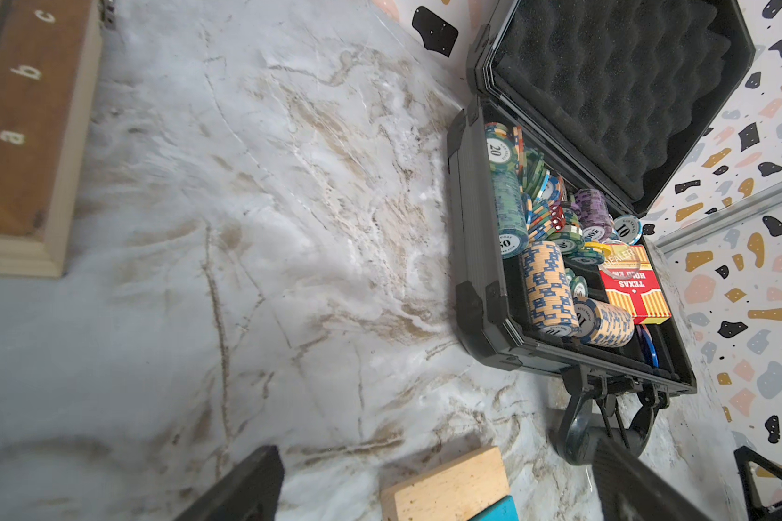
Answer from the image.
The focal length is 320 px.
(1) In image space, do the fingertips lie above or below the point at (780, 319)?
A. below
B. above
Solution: A.
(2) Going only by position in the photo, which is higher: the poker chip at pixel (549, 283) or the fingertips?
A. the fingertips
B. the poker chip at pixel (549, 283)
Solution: B.
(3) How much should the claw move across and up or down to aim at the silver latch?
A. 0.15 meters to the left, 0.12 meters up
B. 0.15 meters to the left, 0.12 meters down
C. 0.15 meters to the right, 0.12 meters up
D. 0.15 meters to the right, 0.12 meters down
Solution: A.
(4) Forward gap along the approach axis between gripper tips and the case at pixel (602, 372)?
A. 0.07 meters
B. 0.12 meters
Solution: B.
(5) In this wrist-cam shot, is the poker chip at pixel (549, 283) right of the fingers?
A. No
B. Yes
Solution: B.
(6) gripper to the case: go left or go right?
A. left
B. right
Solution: B.
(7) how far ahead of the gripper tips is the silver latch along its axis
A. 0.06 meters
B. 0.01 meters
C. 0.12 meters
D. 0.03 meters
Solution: C.
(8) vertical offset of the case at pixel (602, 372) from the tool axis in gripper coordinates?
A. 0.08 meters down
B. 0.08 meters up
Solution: A.
